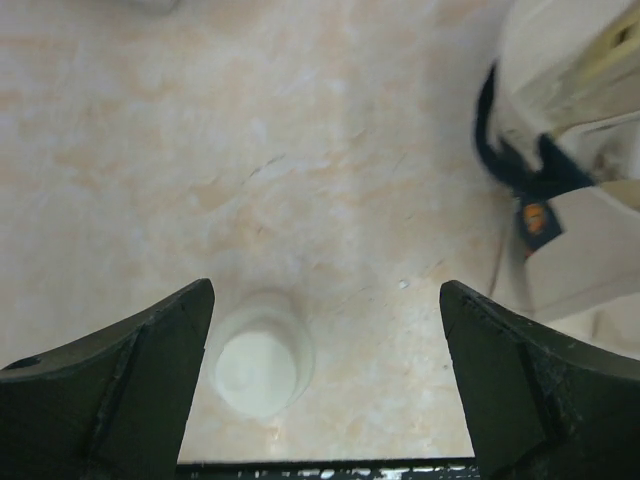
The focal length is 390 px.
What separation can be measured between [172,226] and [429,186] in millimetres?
249

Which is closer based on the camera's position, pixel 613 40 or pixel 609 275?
pixel 609 275

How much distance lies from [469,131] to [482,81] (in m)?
0.056

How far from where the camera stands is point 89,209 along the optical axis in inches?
13.82

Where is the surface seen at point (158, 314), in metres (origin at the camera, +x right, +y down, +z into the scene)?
(-0.046, 0.020, 0.107)

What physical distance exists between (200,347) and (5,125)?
352 millimetres

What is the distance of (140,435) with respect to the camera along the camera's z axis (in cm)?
9.3

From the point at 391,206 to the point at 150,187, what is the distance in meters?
0.227

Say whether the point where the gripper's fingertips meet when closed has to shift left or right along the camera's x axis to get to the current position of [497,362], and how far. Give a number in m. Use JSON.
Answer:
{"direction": "right", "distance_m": 0.044}

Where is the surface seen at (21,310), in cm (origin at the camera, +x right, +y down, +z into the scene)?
(-26.7, 6.1, 33.9)

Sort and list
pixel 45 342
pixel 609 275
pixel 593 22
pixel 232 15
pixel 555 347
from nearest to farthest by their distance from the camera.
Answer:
1. pixel 555 347
2. pixel 609 275
3. pixel 593 22
4. pixel 45 342
5. pixel 232 15

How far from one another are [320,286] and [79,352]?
0.291m

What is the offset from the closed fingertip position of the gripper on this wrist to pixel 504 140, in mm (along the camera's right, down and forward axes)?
(121, -87, 115)

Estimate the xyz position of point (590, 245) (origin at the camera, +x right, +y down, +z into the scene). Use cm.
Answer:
(16.8, 0.3, 24.5)

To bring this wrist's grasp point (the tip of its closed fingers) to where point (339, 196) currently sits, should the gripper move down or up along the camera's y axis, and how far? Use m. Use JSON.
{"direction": "up", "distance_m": 0.062}

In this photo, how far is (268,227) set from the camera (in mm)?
367

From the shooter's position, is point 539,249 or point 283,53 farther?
point 283,53

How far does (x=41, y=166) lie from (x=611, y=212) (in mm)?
439

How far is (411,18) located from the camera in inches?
15.62

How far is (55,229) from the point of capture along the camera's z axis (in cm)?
34.7

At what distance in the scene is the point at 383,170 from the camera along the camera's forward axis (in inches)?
15.07

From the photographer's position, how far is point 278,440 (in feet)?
1.164

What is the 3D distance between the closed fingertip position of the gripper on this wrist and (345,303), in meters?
0.225

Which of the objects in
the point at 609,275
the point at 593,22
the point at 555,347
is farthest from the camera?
the point at 593,22

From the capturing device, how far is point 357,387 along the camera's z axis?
36.6cm

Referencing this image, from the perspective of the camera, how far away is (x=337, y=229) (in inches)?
14.73

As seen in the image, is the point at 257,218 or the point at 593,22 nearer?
the point at 593,22
